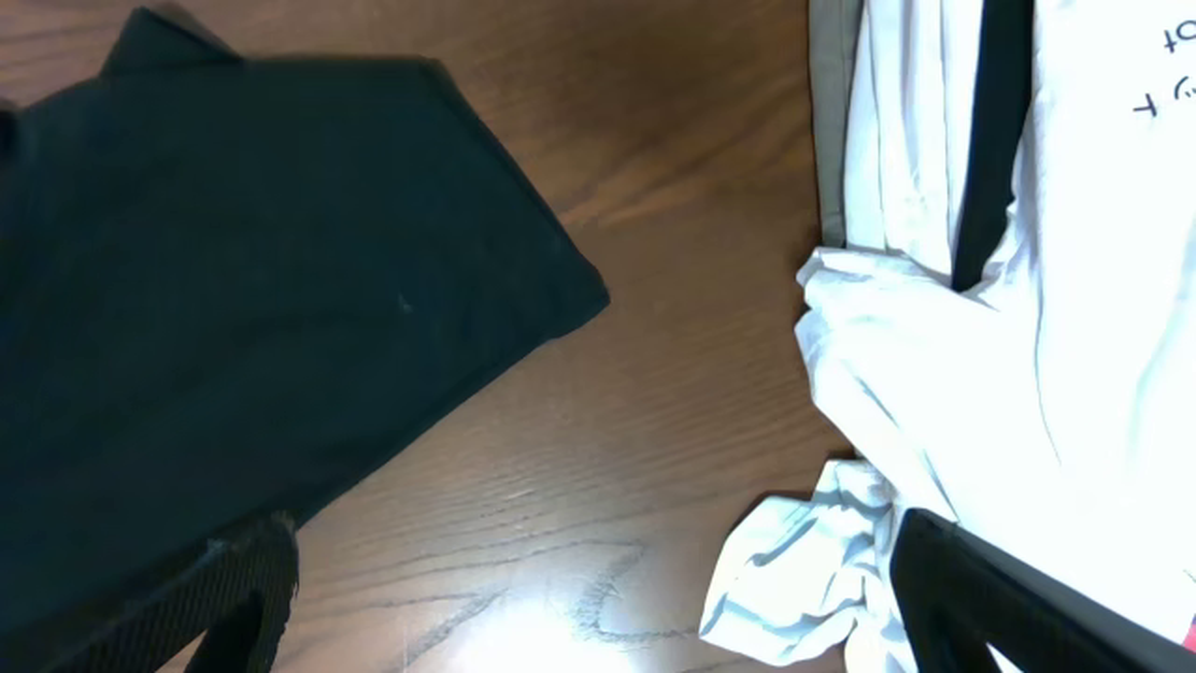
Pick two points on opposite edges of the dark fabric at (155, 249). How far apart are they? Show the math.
True span ~ 29.3 cm
Edges: (49, 99), (330, 498)
Span in the image = sqrt((330 - 49)**2 + (498 - 99)**2) = 488 px
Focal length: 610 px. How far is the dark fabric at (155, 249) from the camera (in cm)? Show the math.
Depth = focal length * true span / span in the image = 610 * 29.3 / 488 = 36.6 cm
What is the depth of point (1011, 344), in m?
0.29
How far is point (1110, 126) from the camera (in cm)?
30.0
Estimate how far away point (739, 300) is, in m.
0.34
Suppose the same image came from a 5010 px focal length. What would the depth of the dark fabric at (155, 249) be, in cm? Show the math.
Depth = focal length * true span / span in the image = 5010 * 29.3 / 488 = 300.8 cm
